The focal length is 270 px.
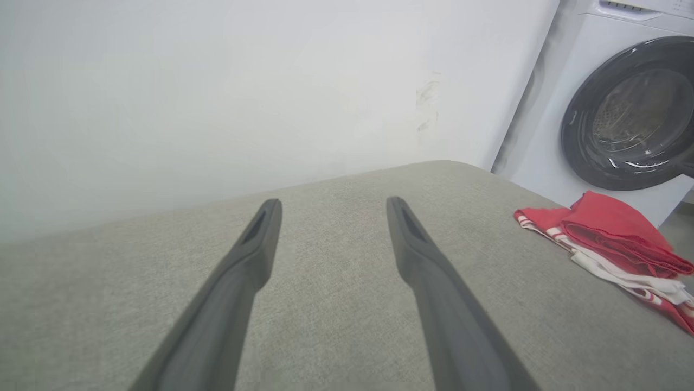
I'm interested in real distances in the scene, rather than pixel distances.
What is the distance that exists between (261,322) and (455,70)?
786mm

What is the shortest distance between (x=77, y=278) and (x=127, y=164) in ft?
0.88

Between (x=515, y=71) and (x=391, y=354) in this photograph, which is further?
(x=515, y=71)

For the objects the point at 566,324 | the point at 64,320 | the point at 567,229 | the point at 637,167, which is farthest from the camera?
the point at 637,167

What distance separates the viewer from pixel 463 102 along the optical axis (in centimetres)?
83.1

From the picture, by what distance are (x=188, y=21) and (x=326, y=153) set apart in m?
0.35

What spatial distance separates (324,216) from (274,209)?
24.0 centimetres

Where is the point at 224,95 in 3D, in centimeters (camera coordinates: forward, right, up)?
(45.7, -21.0, 15.4)

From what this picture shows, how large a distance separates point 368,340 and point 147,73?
0.46 meters

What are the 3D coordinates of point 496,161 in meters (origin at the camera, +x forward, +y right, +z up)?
(1.137, 0.654, 0.103)

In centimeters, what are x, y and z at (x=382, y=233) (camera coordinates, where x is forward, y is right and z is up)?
(31.0, 4.3, -5.7)

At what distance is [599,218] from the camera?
337mm

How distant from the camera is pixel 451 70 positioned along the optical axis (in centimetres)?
73.6

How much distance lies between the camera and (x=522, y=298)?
25.0cm

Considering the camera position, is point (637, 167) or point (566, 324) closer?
point (566, 324)

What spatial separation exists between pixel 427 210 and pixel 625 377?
0.24 meters

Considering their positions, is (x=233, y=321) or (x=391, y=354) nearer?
(x=233, y=321)

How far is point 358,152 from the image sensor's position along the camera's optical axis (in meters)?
0.68

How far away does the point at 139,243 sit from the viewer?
26.2cm

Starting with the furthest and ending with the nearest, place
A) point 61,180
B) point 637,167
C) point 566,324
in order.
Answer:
1. point 637,167
2. point 61,180
3. point 566,324

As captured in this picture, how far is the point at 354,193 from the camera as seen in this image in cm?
39.7

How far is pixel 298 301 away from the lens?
21.8 cm

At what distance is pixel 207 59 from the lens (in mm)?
420
